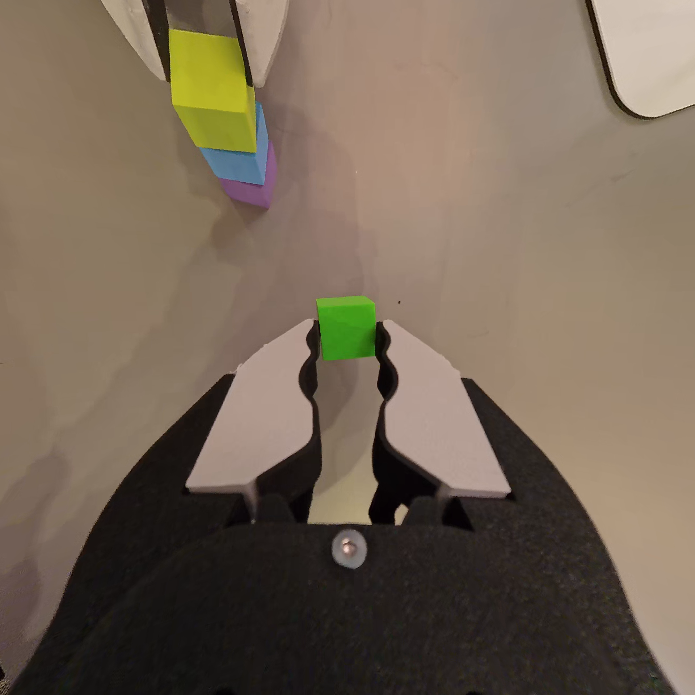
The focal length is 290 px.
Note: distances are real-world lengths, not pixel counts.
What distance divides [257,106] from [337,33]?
105 mm

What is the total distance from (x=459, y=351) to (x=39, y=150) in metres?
0.28

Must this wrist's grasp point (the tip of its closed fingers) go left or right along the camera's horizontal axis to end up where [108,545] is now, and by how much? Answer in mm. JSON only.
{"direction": "left", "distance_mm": 44}

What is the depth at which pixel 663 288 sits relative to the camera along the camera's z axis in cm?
21.4

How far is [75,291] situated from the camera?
0.570 feet

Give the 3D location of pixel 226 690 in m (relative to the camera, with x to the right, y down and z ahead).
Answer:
(-0.015, 0.043, 0.036)

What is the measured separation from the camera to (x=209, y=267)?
0.595 feet

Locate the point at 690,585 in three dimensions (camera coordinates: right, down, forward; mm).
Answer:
(270, 187, 229)

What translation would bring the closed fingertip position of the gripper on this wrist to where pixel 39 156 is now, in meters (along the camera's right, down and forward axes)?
(-0.178, -0.100, 0.025)

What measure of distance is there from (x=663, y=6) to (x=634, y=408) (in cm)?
27.8

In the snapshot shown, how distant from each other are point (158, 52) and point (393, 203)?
0.13m

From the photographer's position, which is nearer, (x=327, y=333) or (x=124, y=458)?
(x=327, y=333)

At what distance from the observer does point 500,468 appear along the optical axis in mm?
67

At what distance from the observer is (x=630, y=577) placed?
0.733 feet

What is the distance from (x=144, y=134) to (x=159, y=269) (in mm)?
79

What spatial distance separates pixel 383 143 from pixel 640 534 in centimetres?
34.1

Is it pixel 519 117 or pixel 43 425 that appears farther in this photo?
pixel 519 117

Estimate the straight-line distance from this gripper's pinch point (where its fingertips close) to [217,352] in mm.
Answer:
94

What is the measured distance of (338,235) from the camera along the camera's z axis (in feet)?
0.62

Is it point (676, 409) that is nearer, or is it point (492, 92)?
point (492, 92)

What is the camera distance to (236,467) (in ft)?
0.22

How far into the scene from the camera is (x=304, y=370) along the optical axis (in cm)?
9.6

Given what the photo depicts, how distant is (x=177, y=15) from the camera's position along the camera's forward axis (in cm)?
17.2

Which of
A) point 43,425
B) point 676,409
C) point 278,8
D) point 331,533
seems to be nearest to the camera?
point 331,533

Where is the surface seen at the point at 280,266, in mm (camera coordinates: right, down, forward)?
(-43, -51, 186)

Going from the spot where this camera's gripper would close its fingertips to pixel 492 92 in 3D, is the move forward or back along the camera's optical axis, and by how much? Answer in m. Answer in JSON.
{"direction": "forward", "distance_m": 0.051}

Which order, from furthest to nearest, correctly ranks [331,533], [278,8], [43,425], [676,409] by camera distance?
[676,409]
[43,425]
[278,8]
[331,533]
